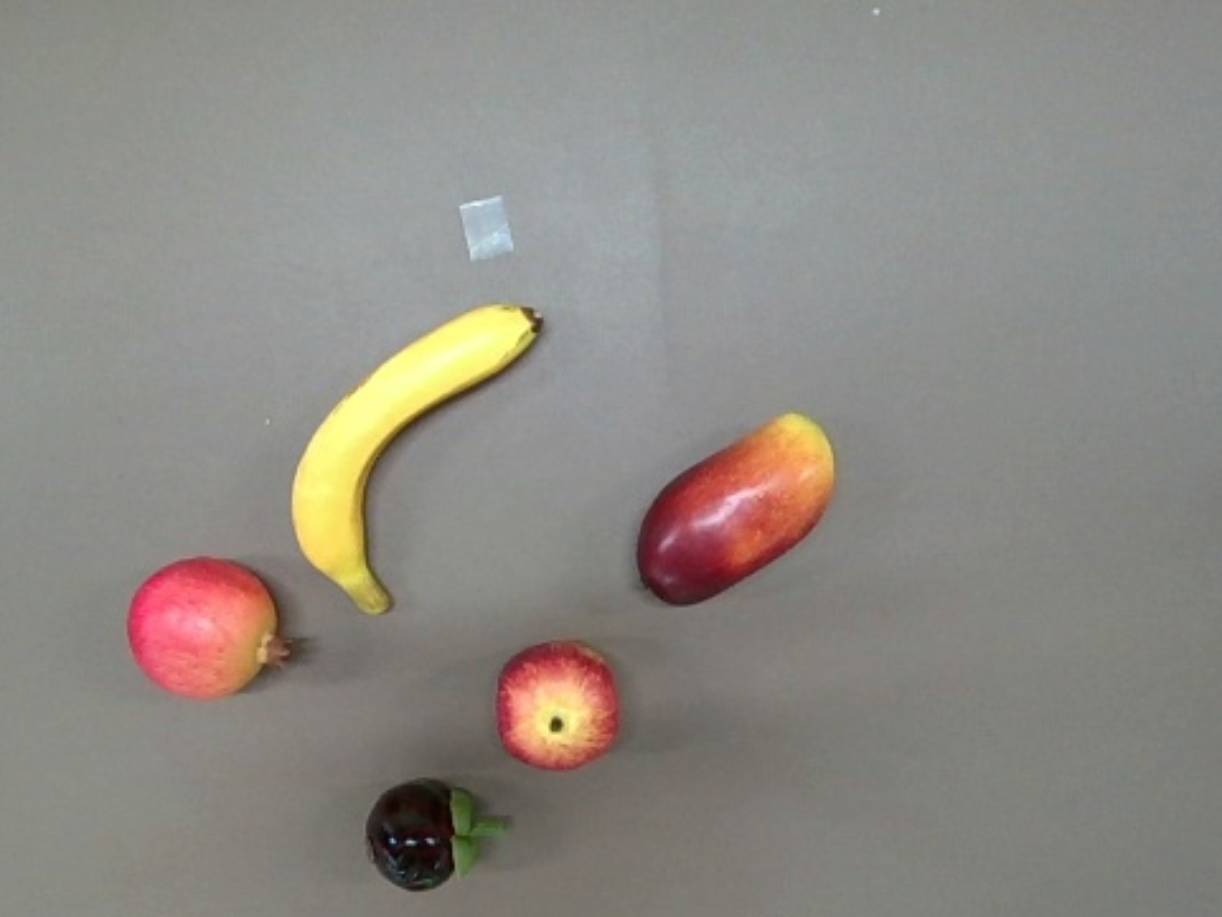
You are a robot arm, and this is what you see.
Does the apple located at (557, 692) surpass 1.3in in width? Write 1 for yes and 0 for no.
1
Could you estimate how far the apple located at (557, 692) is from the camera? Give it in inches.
20
